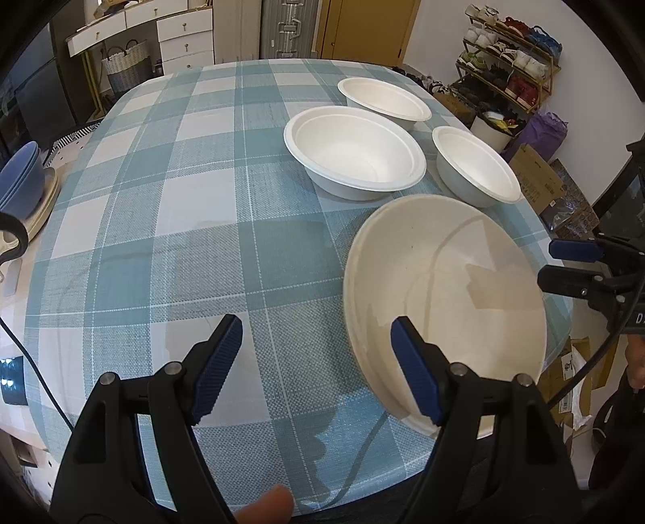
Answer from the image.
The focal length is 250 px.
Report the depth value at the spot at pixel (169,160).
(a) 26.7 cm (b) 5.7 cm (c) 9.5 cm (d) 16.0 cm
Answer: (a)
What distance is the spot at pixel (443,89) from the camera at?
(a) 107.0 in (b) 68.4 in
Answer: (b)
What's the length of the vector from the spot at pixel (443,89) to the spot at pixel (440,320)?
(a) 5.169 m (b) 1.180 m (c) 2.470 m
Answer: (c)
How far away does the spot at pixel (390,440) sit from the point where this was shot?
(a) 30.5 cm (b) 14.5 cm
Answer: (b)
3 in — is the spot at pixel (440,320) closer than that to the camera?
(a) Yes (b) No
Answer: (b)
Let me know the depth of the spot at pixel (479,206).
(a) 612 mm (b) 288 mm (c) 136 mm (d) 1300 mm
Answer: (b)
